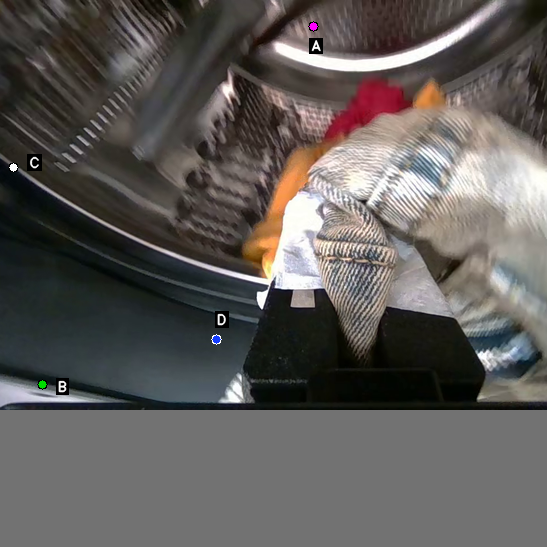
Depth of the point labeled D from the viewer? Around 9.7 in.
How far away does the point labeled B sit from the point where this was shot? Around 8.1 in.
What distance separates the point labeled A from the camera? Around 22.9 in.
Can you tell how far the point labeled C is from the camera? Around 9.3 in.
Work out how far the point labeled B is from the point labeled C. Around 5.0 in.
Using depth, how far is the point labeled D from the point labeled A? Around 20.2 in.
